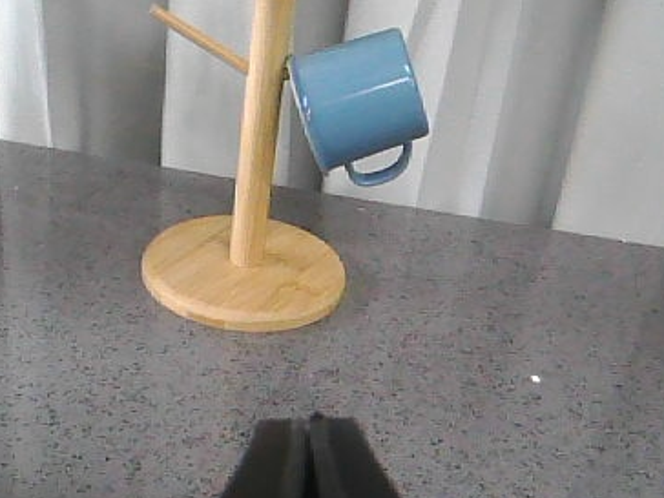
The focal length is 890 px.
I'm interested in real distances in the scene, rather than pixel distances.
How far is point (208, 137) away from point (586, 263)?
30.5 cm

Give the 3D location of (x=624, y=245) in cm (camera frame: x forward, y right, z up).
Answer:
(69.1, 22.4, 0.3)

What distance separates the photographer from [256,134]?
1.726ft

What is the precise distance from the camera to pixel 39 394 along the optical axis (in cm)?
44.9

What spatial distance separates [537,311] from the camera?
23.18 inches

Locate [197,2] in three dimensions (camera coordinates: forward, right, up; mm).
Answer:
(694, -104, 190)

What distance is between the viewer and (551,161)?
0.693 m

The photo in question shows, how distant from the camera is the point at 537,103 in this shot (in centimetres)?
67.0

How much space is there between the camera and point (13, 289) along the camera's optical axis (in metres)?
0.530

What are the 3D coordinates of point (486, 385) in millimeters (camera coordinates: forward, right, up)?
(507, 88, -78)

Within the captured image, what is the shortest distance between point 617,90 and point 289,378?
0.331 metres

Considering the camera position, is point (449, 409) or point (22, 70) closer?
point (449, 409)

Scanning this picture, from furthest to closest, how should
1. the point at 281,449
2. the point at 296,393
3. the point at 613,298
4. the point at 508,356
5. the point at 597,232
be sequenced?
the point at 597,232, the point at 613,298, the point at 508,356, the point at 296,393, the point at 281,449

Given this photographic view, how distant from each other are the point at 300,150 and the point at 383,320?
0.204 meters

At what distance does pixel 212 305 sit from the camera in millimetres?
522

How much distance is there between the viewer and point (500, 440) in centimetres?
46.6

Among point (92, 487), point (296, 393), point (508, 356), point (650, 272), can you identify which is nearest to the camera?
point (92, 487)

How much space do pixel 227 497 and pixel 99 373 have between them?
0.399 meters

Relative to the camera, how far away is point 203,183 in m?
0.691

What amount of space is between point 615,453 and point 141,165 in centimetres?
41.9

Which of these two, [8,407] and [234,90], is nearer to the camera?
[8,407]

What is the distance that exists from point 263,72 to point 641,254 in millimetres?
339
